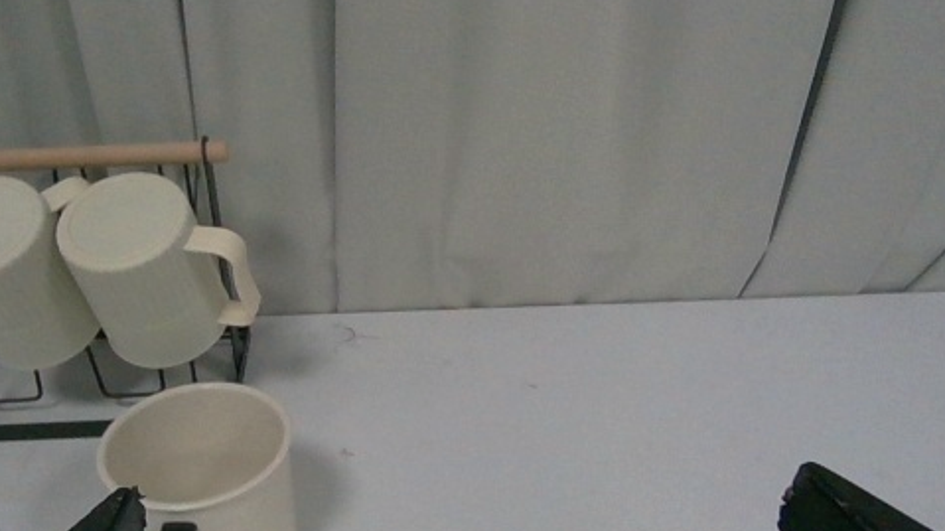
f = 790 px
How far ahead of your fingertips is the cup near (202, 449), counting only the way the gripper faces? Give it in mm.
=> 268 mm
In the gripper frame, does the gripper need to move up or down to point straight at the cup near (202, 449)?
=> down
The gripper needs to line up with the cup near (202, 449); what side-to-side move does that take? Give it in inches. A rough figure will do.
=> left 4 in
